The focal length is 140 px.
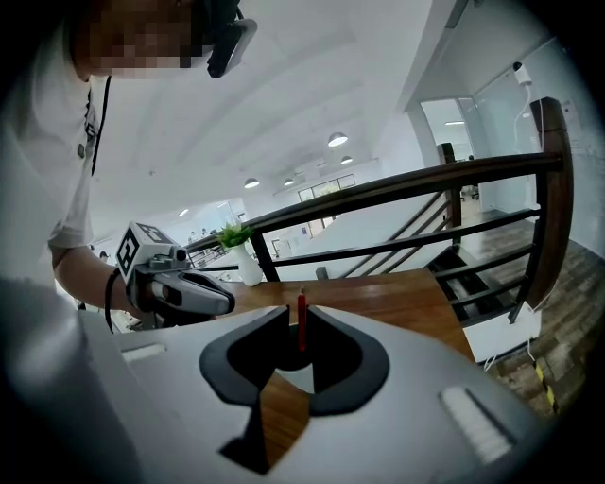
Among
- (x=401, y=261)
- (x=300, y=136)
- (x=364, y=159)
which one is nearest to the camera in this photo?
(x=401, y=261)

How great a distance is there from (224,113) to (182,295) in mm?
4135

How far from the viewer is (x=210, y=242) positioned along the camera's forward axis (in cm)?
90.1

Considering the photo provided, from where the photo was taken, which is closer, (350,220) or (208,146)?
(350,220)

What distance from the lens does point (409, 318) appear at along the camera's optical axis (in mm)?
240

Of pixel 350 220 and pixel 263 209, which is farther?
pixel 263 209

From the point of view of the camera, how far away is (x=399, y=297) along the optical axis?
31.1cm

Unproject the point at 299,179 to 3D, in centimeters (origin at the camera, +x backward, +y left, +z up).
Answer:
(-673.0, 2.1, 287.2)

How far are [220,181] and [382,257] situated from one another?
604.3cm

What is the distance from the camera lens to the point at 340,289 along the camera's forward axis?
0.443 m

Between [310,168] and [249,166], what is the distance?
275.0 centimetres

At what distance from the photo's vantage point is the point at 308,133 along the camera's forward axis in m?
4.400

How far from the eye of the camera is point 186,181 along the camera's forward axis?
13.490 feet

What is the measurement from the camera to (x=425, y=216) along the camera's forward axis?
1.504 m

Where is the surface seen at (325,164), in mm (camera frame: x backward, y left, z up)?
(-5939, -1173, 3300)

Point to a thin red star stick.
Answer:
(301, 323)

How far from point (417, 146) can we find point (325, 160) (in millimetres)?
4290

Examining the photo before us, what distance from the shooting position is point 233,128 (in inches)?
122.72
